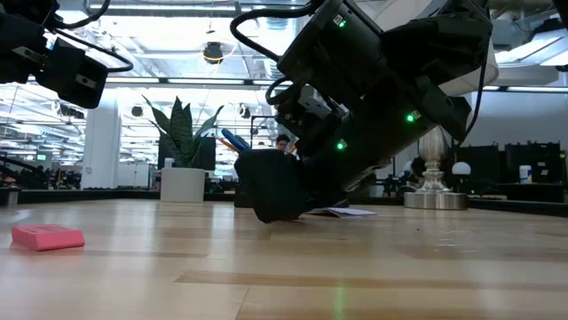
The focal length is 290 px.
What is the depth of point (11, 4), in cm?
30.8
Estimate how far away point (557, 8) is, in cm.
35.1
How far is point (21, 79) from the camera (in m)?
0.321
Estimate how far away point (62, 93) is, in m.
0.334
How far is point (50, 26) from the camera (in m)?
0.346
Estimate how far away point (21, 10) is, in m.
0.316
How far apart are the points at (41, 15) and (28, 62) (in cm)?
5.7
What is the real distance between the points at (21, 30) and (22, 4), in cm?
9.9
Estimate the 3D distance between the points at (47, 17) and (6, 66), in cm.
7.3
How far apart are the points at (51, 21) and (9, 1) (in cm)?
4.2
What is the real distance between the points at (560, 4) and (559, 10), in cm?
0.6
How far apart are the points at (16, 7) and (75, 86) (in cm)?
9.4
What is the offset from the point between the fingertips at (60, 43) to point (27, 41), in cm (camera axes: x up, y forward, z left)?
-0.4, -1.3, 1.9
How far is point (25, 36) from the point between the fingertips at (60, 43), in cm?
2.5
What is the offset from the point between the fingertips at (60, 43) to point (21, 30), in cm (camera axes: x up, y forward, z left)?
0.4, -1.7, 2.1
